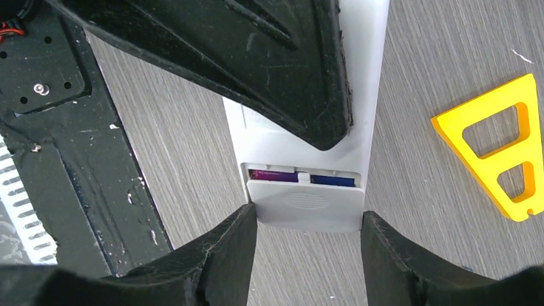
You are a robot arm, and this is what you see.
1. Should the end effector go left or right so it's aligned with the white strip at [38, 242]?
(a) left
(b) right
a
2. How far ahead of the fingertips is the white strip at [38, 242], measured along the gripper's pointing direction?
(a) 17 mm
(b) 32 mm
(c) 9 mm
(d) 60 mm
d
